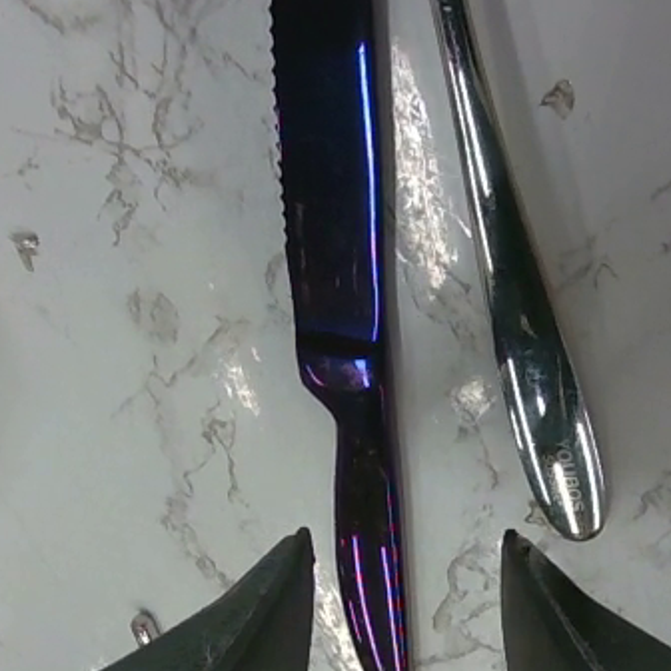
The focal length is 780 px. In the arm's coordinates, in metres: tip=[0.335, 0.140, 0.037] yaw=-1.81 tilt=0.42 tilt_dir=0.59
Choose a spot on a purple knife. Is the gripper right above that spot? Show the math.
Purple knife: pixel (328, 28)
Where the gripper would land: (445, 475)
Gap right in the picture ≈ -0.018 m
Gap up in the picture ≈ 0.086 m
Picture right, in the arm's axes = (cos(yaw), sin(yaw)) = (cos(-1.81), sin(-1.81)) = (-0.237, -0.972)
Picture up, in the arm's axes = (-sin(yaw), cos(yaw)) = (0.972, -0.237)
Move = gap right × picture right + gap up × picture up = -0.018 × (-0.237, -0.972) + 0.086 × (0.972, -0.237) = (0.088, -0.003) m
New position = tip + move = (0.335, 0.140) + (0.088, -0.003) = (0.423, 0.137) m
Distance to move = √(0.088² + (-0.003)²) = 0.088 m
Lined up (within 0.02 m)? 0.088 ≥ 0.02, so no
